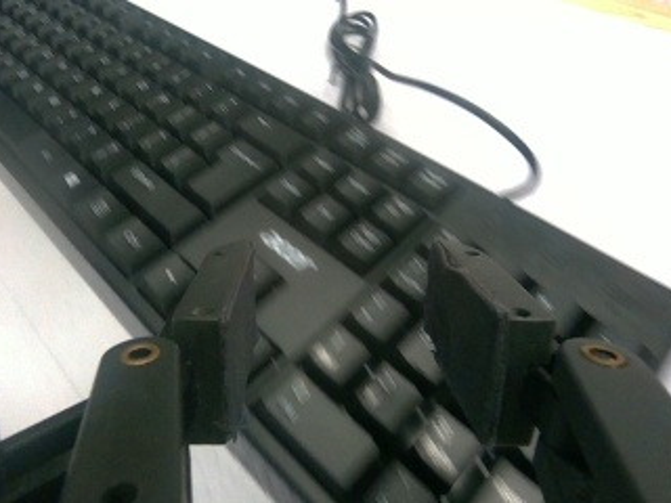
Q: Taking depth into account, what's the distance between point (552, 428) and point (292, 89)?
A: approximately 19.2 cm
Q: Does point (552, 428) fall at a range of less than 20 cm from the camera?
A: yes
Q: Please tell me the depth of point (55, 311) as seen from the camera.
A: approximately 16.5 cm
